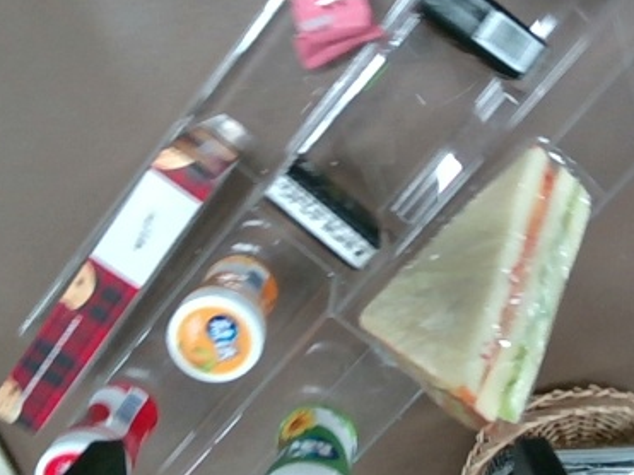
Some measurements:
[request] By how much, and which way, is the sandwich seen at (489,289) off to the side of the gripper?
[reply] 2.6 in to the right, approximately.
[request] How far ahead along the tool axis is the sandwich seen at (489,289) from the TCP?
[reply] 6.3 in.
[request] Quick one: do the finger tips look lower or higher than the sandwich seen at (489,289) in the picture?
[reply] In the picture, the finger tips appear lower than the sandwich seen at (489,289).
